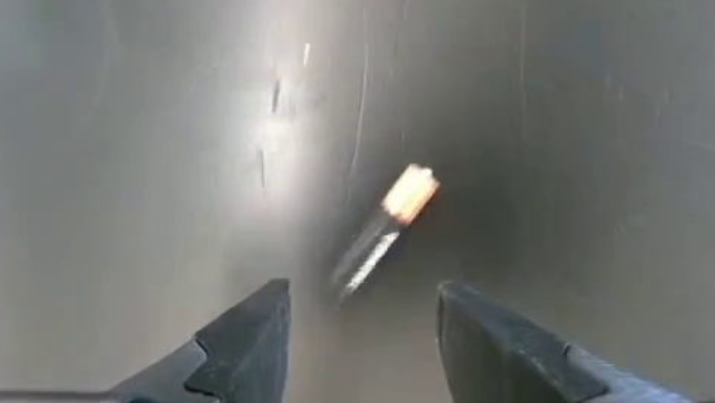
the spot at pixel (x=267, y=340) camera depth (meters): 0.076
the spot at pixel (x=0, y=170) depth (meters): 0.158
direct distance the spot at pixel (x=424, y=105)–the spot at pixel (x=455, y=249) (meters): 0.044
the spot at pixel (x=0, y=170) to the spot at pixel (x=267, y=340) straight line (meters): 0.141
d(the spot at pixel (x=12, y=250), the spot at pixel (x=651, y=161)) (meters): 0.208
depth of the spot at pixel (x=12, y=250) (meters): 0.161
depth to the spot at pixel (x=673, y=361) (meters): 0.148
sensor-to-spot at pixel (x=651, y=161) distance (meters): 0.144
